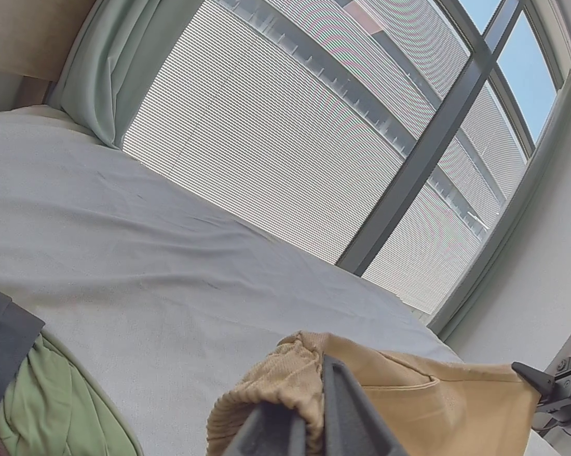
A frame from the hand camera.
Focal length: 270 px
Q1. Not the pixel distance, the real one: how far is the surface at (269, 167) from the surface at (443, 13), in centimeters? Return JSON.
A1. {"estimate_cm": 142}

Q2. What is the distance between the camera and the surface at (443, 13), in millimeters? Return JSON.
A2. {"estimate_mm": 1160}

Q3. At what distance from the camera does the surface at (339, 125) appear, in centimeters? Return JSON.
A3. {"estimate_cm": 124}

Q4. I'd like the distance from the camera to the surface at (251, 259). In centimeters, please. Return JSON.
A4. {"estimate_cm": 76}

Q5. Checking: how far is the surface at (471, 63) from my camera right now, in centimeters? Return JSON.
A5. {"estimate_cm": 130}

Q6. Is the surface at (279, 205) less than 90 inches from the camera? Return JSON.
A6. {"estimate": true}

